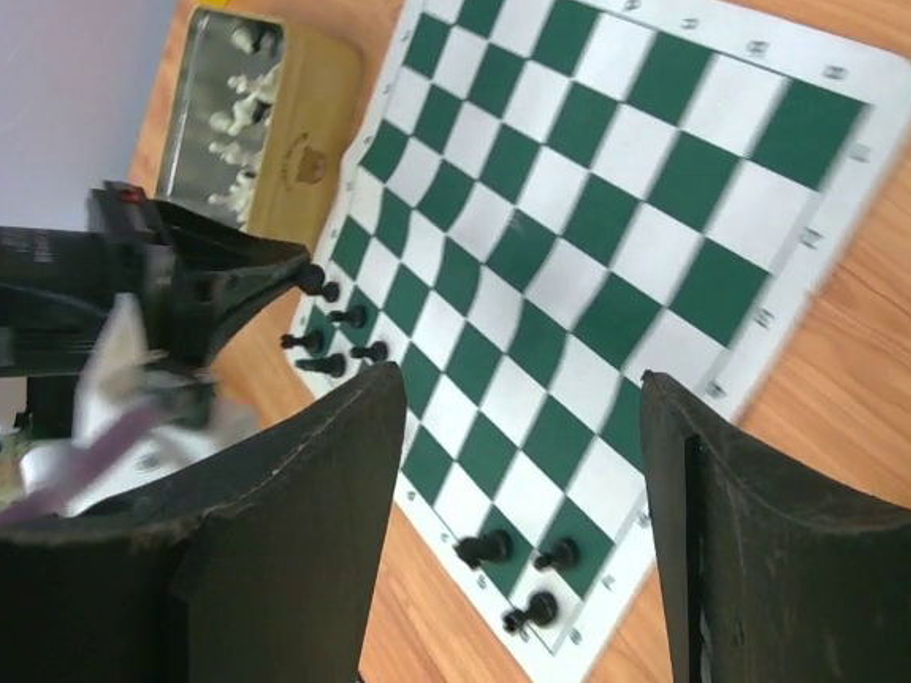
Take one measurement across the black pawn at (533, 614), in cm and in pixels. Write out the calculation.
Actual size ≈ 2.9 cm
Endpoints: (507, 631), (555, 600)
Apparent size = √((555 − 507)² + (631 − 600)²) = 57 px
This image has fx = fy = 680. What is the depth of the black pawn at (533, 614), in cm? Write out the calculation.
Distance = focal length × actual size / apparent size = 680 × 2.9 / 57 = 34.6 cm
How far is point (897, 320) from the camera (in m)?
0.250
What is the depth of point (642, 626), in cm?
31.2
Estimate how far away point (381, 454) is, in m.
0.126
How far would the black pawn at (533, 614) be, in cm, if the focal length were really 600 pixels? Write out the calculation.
Distance = focal length × actual size / apparent size = 600 × 2.9 / 57 = 30.5 cm
